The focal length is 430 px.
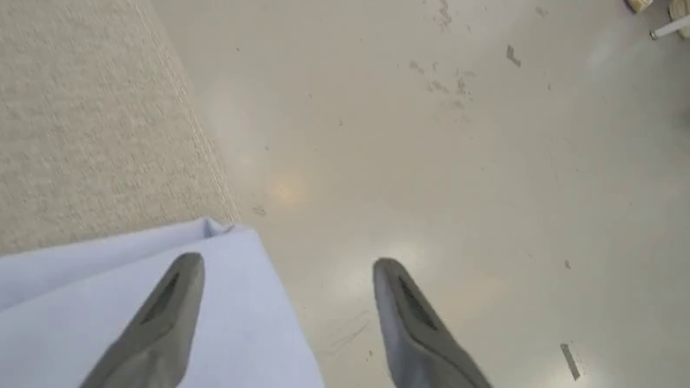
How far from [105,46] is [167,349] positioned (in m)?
0.203

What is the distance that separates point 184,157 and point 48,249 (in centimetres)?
8.5

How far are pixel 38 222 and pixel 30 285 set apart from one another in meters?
0.027

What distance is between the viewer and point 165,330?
75mm

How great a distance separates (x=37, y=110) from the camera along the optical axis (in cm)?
18.1

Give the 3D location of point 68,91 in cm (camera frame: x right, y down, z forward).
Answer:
(-13.4, -5.1, 19.4)

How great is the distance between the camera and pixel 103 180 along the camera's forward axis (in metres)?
0.190

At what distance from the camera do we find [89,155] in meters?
0.190

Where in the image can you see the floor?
(455, 132)

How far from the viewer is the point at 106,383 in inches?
2.38

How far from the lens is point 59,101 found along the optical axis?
190 mm

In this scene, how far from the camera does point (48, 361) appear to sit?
5.91 inches

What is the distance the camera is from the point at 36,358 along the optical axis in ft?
0.484

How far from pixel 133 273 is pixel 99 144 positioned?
0.066m

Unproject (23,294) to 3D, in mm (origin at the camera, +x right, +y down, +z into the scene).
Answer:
(-130, 40, 153)
